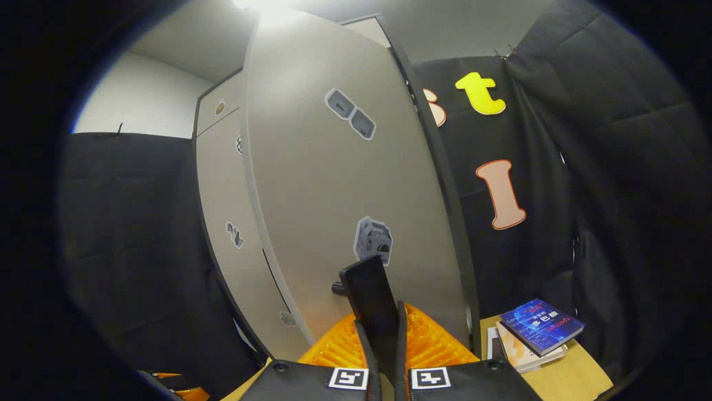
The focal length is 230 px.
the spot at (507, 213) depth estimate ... 76.3 cm
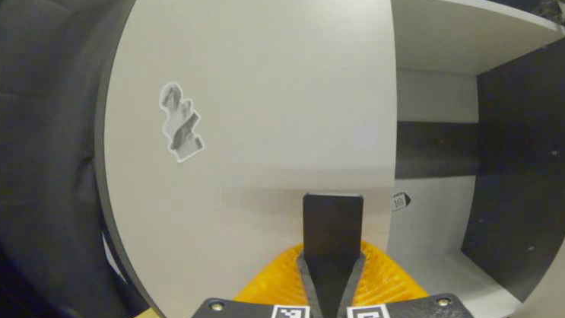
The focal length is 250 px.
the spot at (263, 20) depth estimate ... 14.0 cm
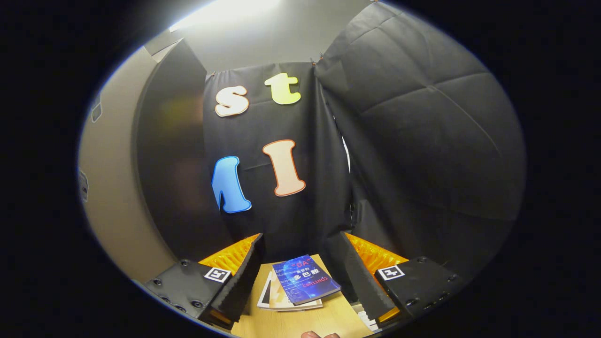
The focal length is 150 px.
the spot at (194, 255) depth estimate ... 23.5 cm
